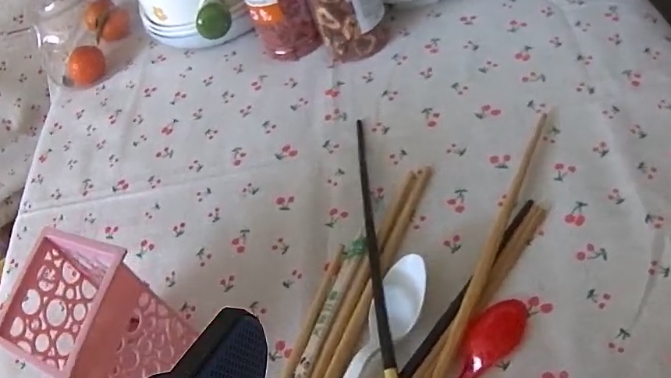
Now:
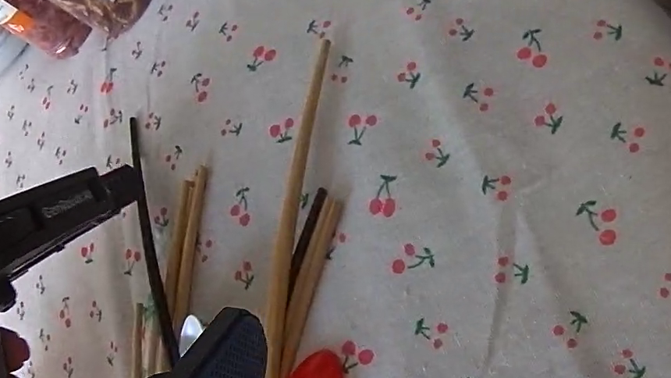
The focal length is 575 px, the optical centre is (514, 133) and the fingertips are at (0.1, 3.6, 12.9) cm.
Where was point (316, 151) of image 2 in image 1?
[530, 178]
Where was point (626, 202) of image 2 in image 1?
out of view
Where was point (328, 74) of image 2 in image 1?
[542, 135]
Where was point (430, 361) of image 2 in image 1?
[594, 316]
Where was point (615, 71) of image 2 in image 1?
out of view
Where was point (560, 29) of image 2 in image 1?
out of view
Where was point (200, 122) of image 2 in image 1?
[428, 139]
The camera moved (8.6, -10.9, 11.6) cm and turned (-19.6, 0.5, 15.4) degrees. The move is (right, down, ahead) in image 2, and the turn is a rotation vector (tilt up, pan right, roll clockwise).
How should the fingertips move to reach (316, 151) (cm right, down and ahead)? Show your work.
In image 1: (530, 178)
Lens distortion: small
With the camera's turn undone = (530, 178) rotated by (19.6, -0.5, -15.4) degrees = (510, -25)
Parallax in x = 510 - 316 = 194 px
Pixels from centre = 510 - 514 = -4 px
Depth = (focal length * move right - pixels from centre * move ahead) / parallax = (575 * 8.6 - (-4) * 11.6) / 194 = (4945 - (-46.4)) / 194 = 4991.4 / 194 = 25.7 cm
Right of the camera: about -9.2 cm
Down from the camera: about 0.8 cm
Offset = (right, down, depth) - fingertips = (-9.2, 0.8, 25.7) - (0.1, 3.6, 12.9) = (-9.3, -2.8, 12.8) cm
Is that point where the fingertips would close? no
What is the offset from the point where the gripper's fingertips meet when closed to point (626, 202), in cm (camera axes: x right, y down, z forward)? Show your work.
In image 1: out of view, so can't triangulate
Estimated depth: about 20.9 cm
Right of the camera = (x - centre x) * depth / focal length = (626 - 514) * 20.9 / 575 = 4.1 cm
Down from the camera = (y - centre y) * depth / focal length = (202 - 133) * 20.9 / 575 = 2.5 cm
Offset = (right, down, depth) - fingertips = (4.1, 2.5, 20.9) - (0.1, 3.6, 12.9) = (4.0, -1.1, 8.0) cm
Is that point where the fingertips would close? no
